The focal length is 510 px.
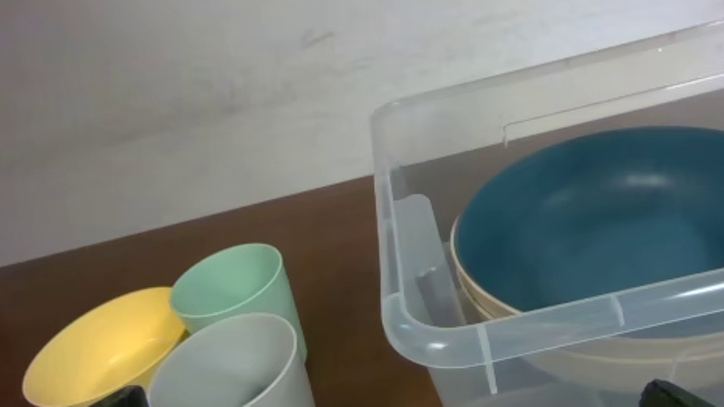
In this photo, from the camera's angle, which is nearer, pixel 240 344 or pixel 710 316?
pixel 710 316

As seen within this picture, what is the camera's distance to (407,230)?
25.4 centimetres

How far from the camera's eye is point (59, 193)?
645 mm

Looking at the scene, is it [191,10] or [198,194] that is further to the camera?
[198,194]

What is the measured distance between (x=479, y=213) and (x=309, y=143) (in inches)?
12.09

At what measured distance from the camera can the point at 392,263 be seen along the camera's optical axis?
213 mm

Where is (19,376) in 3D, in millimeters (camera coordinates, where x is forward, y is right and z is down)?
(453, -298, 152)

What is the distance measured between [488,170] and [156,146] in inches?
15.94

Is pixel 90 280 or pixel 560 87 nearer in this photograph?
pixel 560 87

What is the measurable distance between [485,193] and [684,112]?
0.179 meters

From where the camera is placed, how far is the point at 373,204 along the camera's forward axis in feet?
1.824

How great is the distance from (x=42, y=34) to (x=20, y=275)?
0.292 metres

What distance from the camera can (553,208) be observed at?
369mm

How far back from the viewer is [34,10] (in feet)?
1.837

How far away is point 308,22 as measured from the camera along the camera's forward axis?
551mm

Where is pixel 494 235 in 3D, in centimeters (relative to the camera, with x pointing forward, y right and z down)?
(34.7, 9.4, 2.2)

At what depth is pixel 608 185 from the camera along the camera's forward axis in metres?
0.364

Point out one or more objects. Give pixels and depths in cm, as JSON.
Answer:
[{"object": "cream bowl", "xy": [584, 359], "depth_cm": 17.3}]
